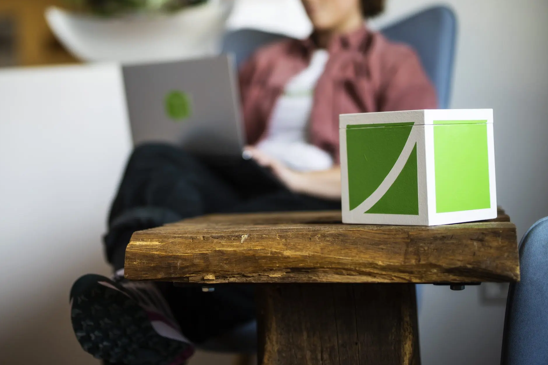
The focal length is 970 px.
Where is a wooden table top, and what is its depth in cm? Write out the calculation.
Pixel: (321, 251)
Opposite edges: (127, 251), (514, 251)
Size in the image = 514 - 127 = 387 px
True size: about 45.0 cm
Depth = focal length * true size / size in the image = 970 * 45.0 / 387 = 112.8 cm
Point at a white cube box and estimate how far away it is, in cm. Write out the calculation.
Pixel: (418, 167)
Opposite edges: (342, 168), (494, 165)
Size in the image = sqrt((494 - 342)^2 + (168 - 165)^2) = 152 px
True size: about 18.5 cm
Depth = focal length * true size / size in the image = 970 * 18.5 / 152 = 118.1 cm
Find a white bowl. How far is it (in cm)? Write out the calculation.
Pixel: (142, 35)
Opposite edges: (57, 36), (223, 30)
Size in the image = sqrt((223 - 57)^2 + (36 - 30)^2) = 166 px
True size: about 40.5 cm
Depth = focal length * true size / size in the image = 970 * 40.5 / 166 = 236.7 cm
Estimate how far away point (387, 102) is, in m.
1.781
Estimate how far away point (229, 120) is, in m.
1.750
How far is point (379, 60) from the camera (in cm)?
185.1
